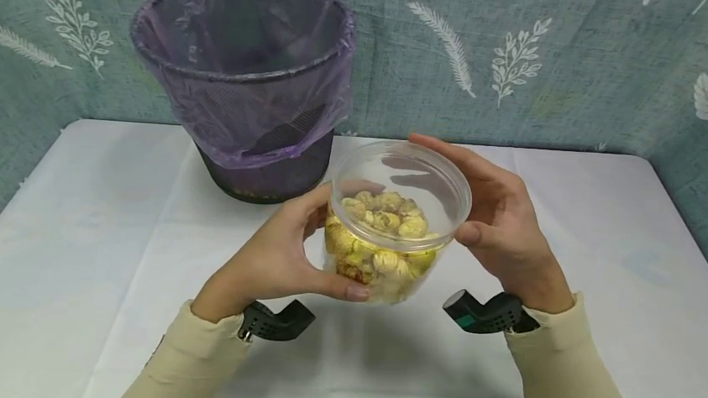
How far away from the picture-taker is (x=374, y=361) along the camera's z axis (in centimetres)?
47.5

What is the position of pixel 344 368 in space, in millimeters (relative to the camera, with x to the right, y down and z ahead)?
(-10, 212, 471)

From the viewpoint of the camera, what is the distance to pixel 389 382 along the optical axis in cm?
46.6

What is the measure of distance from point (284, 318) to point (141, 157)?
434 millimetres

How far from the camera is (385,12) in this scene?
0.545 m

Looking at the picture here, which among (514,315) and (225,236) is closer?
(514,315)

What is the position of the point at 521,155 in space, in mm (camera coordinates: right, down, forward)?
(288, -83, 693)

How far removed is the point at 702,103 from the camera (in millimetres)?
585

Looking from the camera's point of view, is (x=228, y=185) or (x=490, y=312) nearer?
(x=490, y=312)

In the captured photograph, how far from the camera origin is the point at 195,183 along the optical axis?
615 millimetres

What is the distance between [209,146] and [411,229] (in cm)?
28.6

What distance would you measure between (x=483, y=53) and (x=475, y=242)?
428mm

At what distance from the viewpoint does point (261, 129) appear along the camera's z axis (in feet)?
1.448

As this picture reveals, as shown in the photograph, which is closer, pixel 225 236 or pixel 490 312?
pixel 490 312

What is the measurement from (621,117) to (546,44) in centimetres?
21.3

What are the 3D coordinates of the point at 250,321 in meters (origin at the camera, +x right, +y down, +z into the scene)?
(-0.087, 0.115, 0.352)

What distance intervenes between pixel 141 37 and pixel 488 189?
14.42 inches

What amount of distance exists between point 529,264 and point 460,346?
23.3 cm

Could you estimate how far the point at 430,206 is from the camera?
0.367 m

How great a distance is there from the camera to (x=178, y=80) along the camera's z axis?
37.9cm

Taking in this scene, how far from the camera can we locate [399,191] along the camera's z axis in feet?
1.202
